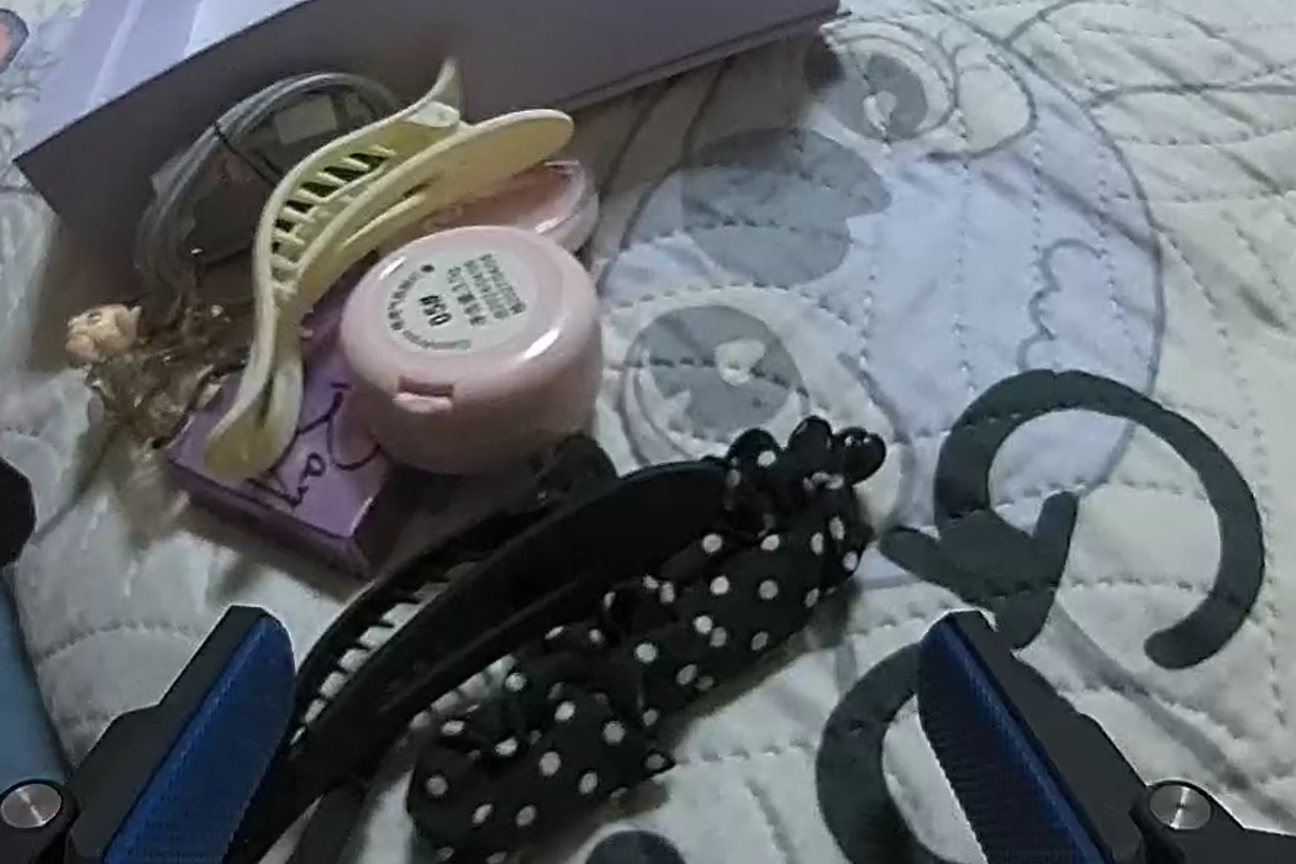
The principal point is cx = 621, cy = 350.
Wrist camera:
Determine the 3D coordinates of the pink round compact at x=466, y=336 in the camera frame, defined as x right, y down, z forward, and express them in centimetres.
-2.5, -0.5, 15.7
